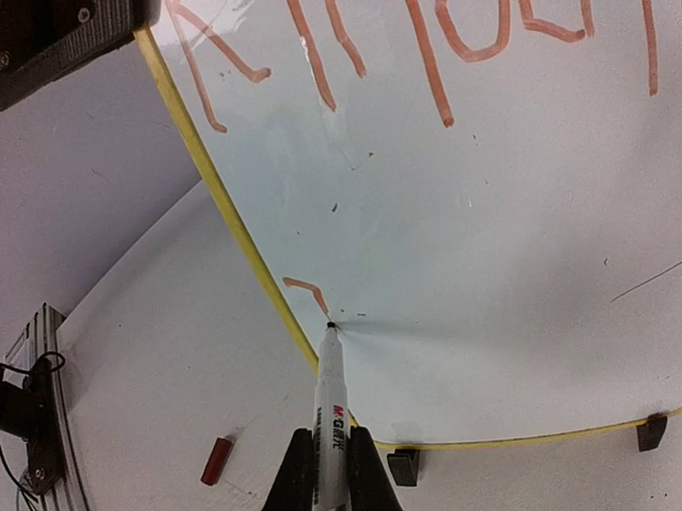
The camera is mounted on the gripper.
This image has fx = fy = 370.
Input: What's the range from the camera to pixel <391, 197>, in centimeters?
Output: 10.3 cm
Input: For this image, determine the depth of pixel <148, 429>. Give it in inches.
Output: 11.7 in
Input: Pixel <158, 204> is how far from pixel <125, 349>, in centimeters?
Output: 24.2 cm
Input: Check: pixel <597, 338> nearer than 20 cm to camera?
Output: yes
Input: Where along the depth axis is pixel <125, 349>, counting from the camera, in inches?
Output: 14.6 in
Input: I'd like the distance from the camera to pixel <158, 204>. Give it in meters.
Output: 0.521 m
